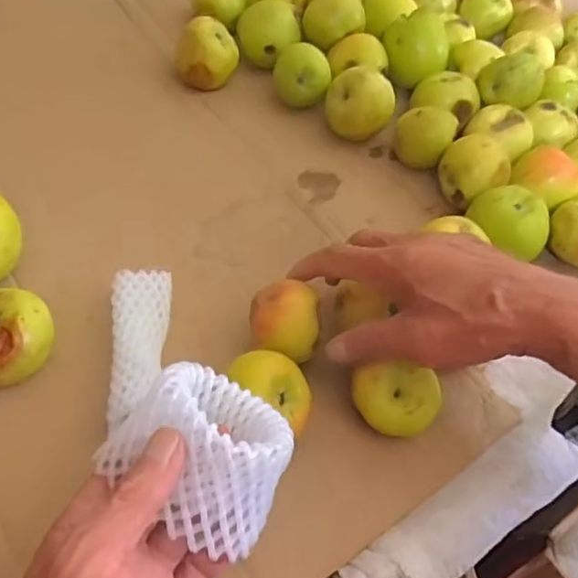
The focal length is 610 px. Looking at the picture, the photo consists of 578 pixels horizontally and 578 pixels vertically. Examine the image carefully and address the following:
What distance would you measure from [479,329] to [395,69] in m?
0.383

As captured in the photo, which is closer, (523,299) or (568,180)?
(523,299)

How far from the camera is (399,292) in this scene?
1.170 ft

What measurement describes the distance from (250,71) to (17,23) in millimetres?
250

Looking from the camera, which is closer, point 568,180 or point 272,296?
point 272,296

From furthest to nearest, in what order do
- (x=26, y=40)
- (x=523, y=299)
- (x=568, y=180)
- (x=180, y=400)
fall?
(x=26, y=40)
(x=568, y=180)
(x=523, y=299)
(x=180, y=400)

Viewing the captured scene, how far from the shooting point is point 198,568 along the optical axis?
12.11 inches

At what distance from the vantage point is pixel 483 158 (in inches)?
20.07

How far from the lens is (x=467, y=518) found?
0.364 metres

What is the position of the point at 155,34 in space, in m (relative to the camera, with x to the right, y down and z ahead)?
(-0.146, -0.278, 0.667)

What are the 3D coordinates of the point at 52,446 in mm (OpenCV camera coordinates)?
(-144, 96, 378)

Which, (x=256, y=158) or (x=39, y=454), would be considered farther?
(x=256, y=158)

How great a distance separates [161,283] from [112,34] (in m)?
0.366

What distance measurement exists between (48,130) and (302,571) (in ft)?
1.395

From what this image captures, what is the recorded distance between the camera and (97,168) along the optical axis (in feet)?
1.756

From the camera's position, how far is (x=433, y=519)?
0.363 meters

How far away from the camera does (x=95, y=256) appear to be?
1.557ft

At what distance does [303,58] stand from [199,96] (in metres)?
0.109

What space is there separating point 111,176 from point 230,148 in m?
0.112

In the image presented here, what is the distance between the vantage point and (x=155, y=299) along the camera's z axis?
16.61 inches

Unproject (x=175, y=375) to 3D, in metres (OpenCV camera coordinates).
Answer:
(-0.056, 0.042, 0.303)

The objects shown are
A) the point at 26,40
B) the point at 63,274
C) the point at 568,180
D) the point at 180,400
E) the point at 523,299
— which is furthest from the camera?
the point at 26,40

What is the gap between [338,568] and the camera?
0.355m
